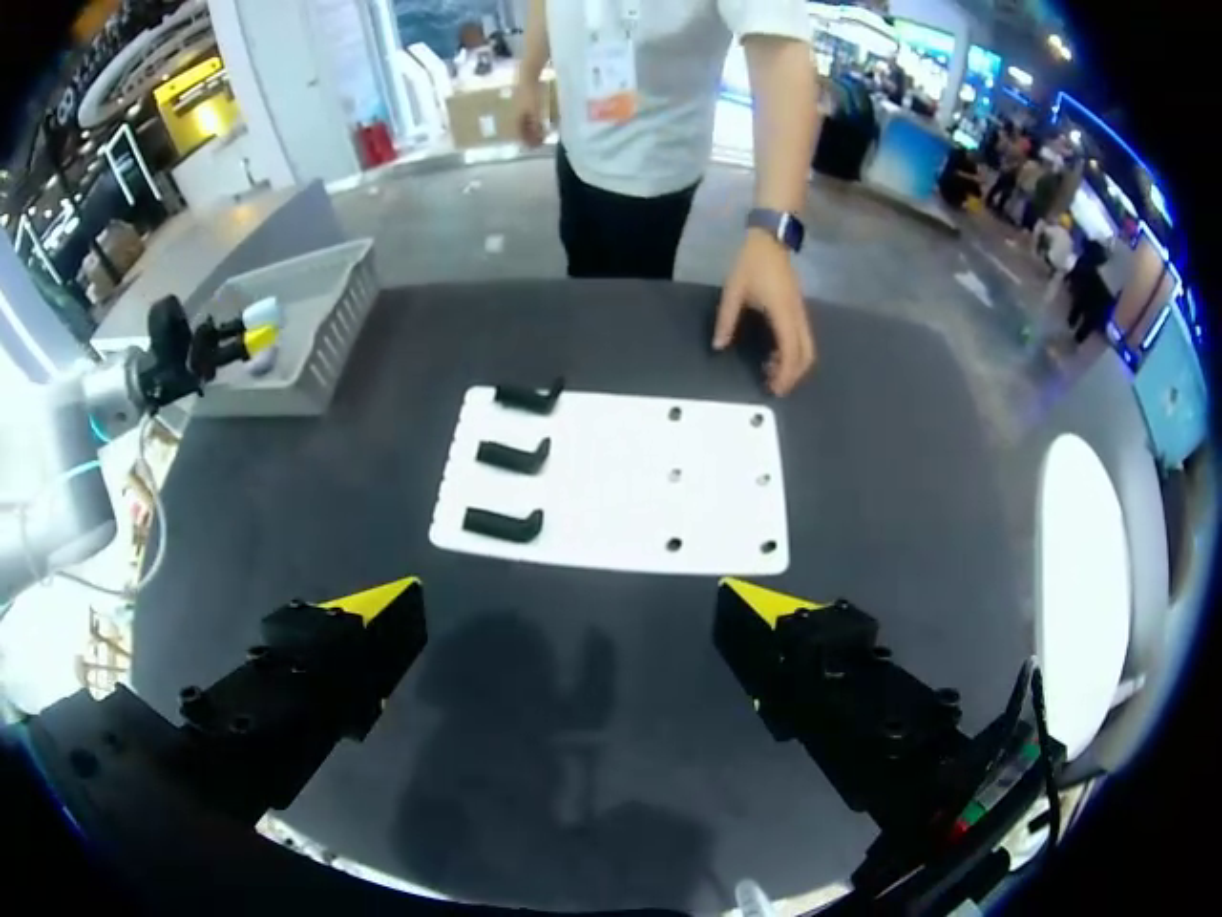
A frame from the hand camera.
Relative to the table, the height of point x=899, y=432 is 0.000 meters.
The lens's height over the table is 0.314 meters.
